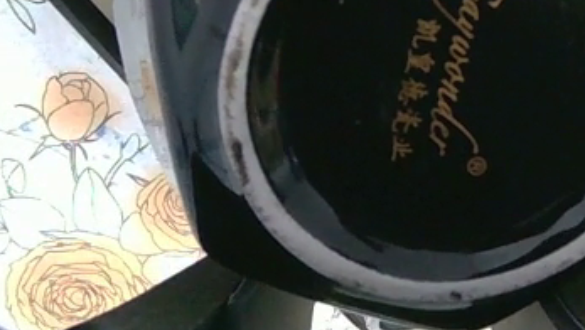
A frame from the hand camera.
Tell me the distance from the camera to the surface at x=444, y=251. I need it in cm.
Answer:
7.7 centimeters.
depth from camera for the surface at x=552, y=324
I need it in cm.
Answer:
7.6 centimeters.
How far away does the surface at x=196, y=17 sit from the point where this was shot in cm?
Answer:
6.6 centimeters.
